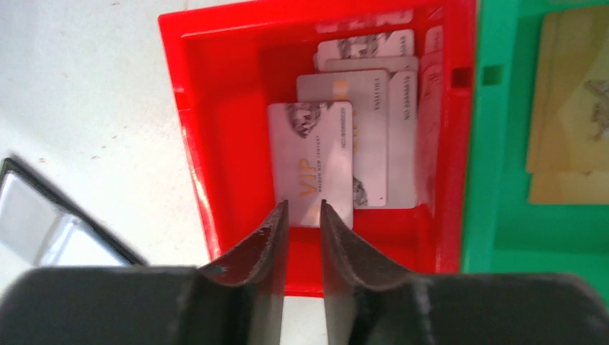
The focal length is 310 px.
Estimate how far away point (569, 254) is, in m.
0.19
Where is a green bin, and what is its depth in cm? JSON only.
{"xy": [488, 143], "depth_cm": 11.2}
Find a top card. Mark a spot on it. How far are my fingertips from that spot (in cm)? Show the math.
Where the fingertips would meet: at (303, 207), depth: about 14.9 cm
Top card: at (312, 158), depth: about 20.4 cm
Ahead = object depth - fingertip depth = 20.4 - 14.9 = 5.5 cm
Right of the fingertips: about 0.5 cm
Down from the fingertips: about -2.6 cm
Total distance = sqrt(ahead^2 + right^2 + down^2) = sqrt(5.5^2 + 0.5^2 + (-2.6)^2) = 6.1 cm
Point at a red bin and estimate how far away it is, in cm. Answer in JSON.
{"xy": [215, 143], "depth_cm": 14.8}
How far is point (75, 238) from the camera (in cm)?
29.0
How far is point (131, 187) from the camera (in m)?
0.26
